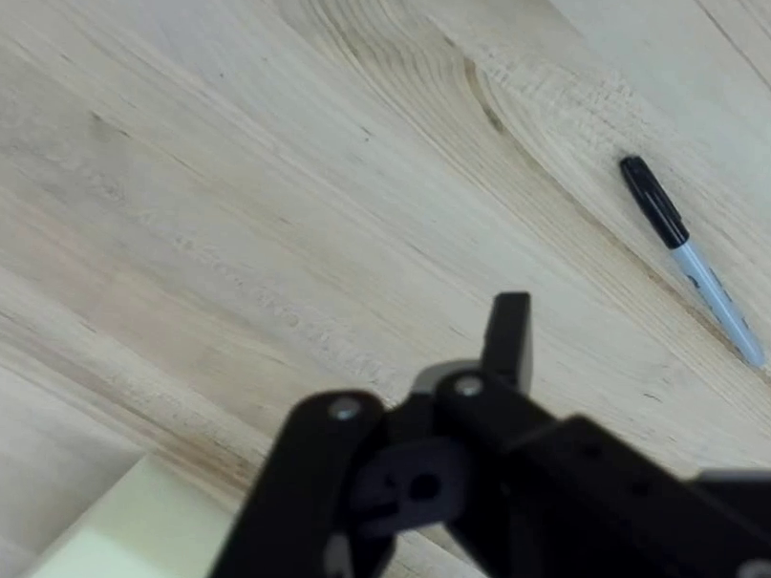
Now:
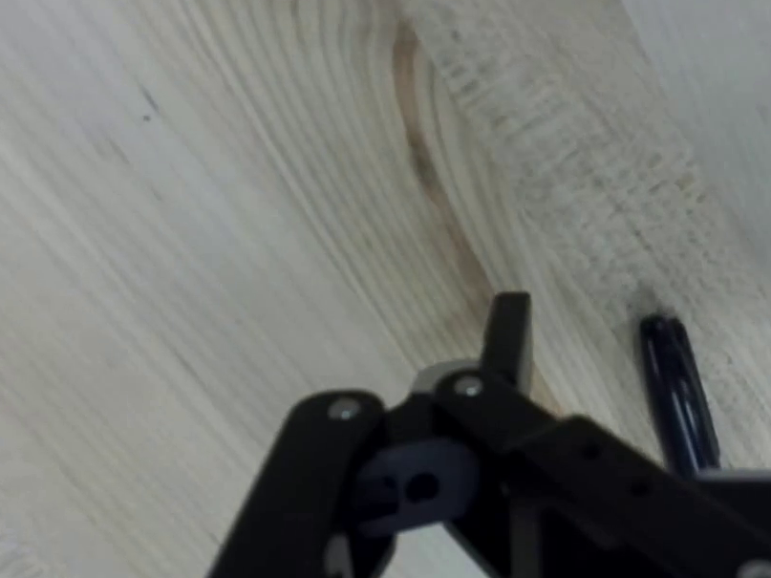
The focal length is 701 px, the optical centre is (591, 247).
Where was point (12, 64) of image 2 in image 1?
[304, 134]
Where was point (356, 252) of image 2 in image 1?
[477, 172]
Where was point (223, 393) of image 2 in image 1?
[436, 257]
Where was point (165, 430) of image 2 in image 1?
[416, 283]
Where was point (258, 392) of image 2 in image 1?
[452, 252]
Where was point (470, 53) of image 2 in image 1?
[500, 62]
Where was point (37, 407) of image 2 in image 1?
[357, 288]
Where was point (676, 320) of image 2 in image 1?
[638, 157]
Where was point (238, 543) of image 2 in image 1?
on the gripper
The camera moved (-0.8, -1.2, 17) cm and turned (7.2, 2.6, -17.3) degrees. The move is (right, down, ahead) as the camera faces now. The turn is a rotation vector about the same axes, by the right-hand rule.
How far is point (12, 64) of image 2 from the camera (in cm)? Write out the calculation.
In image 1: (304, 134)
Lens distortion: small
Corrected for the turn = (304, 134) rotated by (-7.2, -2.6, 17.3) degrees = (306, 136)
Parallax in x = 306 - 12 = 294 px
Pixels from centre = 306 - 591 = -285 px
Depth = (focal length * move right - pixels from centre * move ahead) / parallax = (701 * (-0.8) - (-285) * 17) / 294 = (-560.8 - (-4845)) / 294 = 4284.2 / 294 = 14.6 cm
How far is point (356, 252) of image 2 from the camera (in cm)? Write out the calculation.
In image 1: (477, 172)
Lens distortion: small
Corrected for the turn = (477, 172) rotated by (-7.2, -2.6, 17.3) degrees = (460, 224)
Parallax in x = 460 - 356 = 104 px
Pixels from centre = 460 - 591 = -131 px
Depth = (focal length * move right - pixels from centre * move ahead) / parallax = (701 * (-0.8) - (-131) * 17) / 104 = (-560.8 - (-2227)) / 104 = 1666.2 / 104 = 16.0 cm
